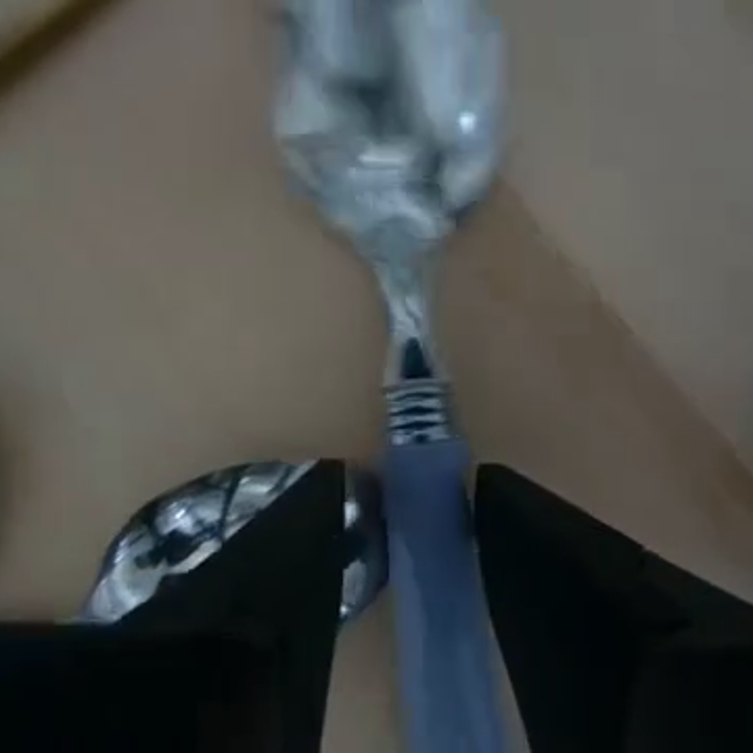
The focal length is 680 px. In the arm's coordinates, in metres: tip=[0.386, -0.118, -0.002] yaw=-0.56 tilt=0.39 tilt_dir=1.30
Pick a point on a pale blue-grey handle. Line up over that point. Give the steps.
Pale blue-grey handle: at (438, 565)
Spot straight below the gripper: (422, 500)
Offset right in the image ≈ 0.002 m
Offset up in the image ≈ -0.008 m
Image right, in the arm's axes = (cos(yaw), sin(yaw)) = (cos(-0.56), sin(-0.56)) = (0.847, -0.531)
Image up, in the arm's axes = (-sin(yaw), cos(yaw)) = (0.531, 0.847)
Move = offset right × image right + offset up × image up = 0.002 × (0.847, -0.531) + (-0.008) × (0.531, 0.847) = (-0.003, -0.008) m
New position = tip + move = (0.386, -0.118) + (-0.003, -0.008) = (0.383, -0.126) m
Distance to move = √((-0.003)² + (-0.008)²) = 0.009 m
Already lined up (within 0.02 m)? 0.009 < 0.02, so yes
